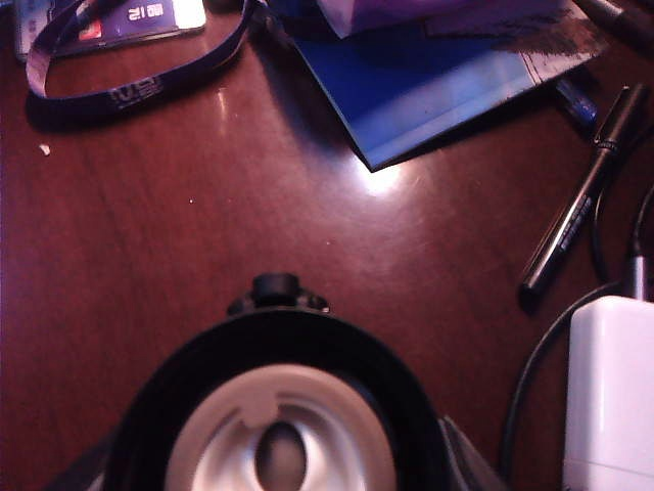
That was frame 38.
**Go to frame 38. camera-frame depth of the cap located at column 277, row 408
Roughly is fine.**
87 millimeters.

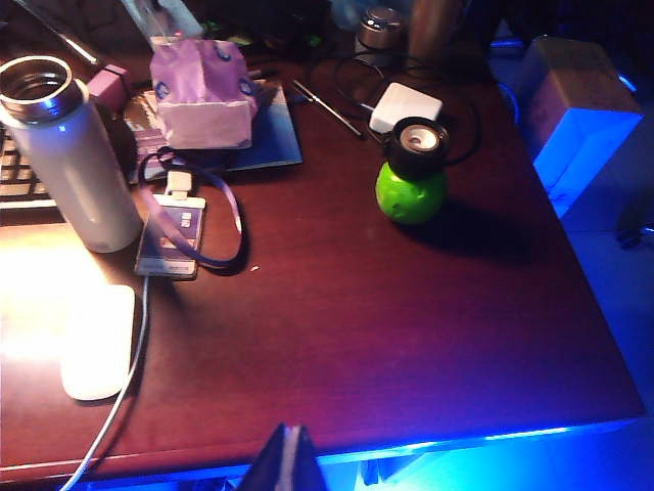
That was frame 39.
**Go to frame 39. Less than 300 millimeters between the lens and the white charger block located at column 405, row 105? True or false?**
False.

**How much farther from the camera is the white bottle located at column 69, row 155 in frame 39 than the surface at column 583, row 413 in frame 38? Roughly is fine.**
209 millimeters.

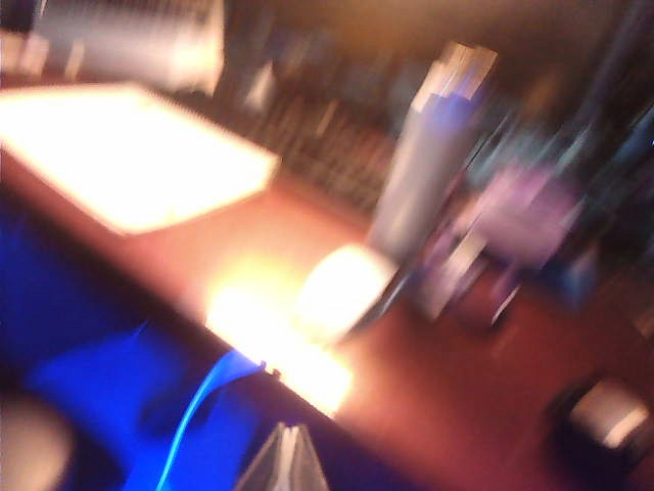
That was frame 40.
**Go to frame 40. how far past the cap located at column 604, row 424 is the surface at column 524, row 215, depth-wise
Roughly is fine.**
232 millimeters.

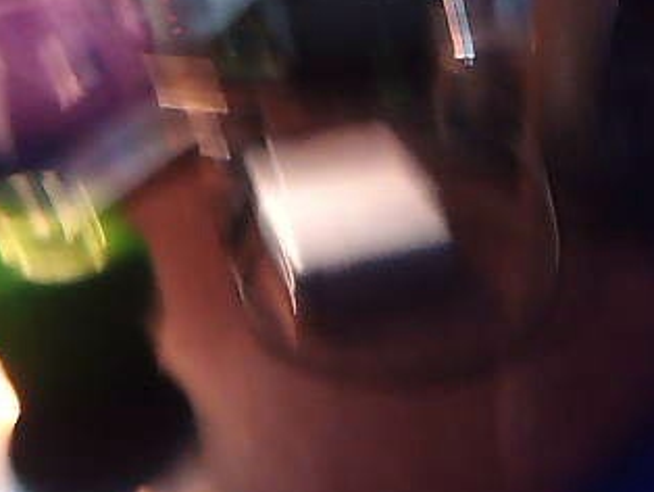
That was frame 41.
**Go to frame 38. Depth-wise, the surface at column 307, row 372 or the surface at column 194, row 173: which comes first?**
The surface at column 307, row 372.

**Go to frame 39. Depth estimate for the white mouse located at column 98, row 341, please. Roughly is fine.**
438 millimeters.

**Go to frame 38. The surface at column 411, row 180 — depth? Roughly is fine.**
234 millimeters.

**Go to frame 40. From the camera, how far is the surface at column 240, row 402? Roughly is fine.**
380 millimeters.

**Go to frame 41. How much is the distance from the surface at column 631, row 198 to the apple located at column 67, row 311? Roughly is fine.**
298 millimeters.

